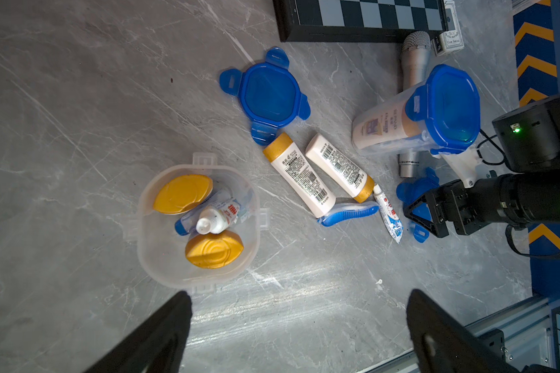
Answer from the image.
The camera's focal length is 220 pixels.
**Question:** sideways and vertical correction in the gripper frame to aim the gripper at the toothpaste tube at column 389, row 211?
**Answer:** Right: 14.6cm / down: 12.4cm

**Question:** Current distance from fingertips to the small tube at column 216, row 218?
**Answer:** Roughly 9.4cm

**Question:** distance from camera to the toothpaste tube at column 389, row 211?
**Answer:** Roughly 36.5cm

